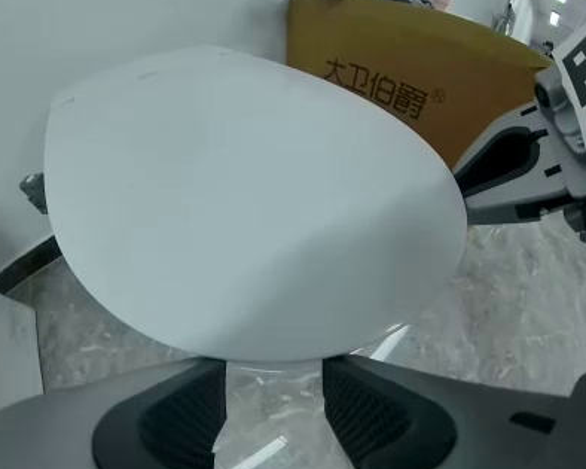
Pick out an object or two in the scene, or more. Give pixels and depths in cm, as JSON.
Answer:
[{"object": "lid", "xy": [247, 227], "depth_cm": 11.2}]

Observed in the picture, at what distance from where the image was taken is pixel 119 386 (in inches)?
1.83

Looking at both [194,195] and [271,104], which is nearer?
[194,195]

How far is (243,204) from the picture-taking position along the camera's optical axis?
11.9cm

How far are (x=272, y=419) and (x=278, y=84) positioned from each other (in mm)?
611

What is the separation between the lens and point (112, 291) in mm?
87

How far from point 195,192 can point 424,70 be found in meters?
0.62

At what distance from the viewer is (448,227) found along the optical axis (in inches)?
5.10

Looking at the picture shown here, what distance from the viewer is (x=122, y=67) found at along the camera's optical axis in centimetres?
36.2

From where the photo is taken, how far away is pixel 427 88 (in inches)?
18.30

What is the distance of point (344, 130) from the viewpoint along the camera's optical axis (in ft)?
0.54

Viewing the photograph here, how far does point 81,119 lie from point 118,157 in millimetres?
118

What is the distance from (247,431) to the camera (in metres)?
0.39

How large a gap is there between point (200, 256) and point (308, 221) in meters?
0.06

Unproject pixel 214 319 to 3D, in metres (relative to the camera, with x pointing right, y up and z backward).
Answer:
(-0.033, -0.036, -0.088)

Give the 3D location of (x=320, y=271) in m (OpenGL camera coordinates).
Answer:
(0.013, -0.018, -0.105)

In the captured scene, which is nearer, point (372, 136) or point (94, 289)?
point (94, 289)

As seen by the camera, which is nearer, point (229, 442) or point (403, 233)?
point (403, 233)
